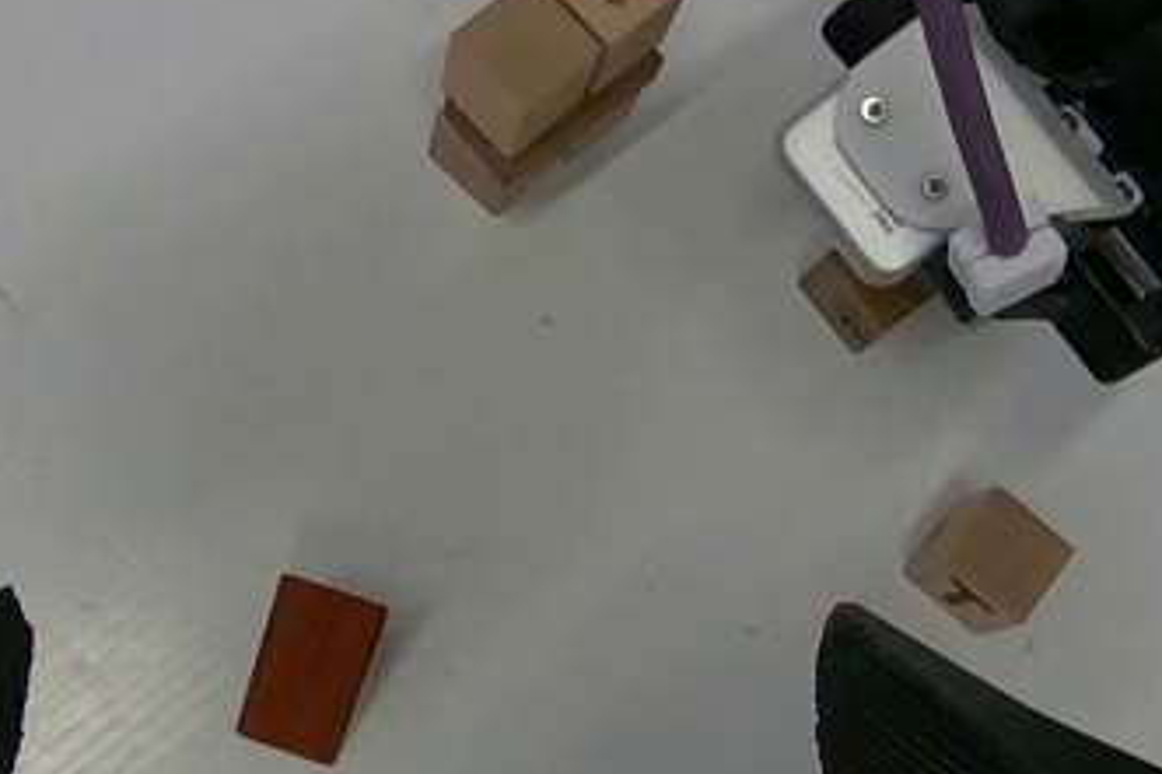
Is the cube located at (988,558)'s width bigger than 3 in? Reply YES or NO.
NO.
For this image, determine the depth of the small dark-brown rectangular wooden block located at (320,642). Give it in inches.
14.5 in.
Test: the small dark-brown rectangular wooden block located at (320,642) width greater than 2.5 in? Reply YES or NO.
NO.
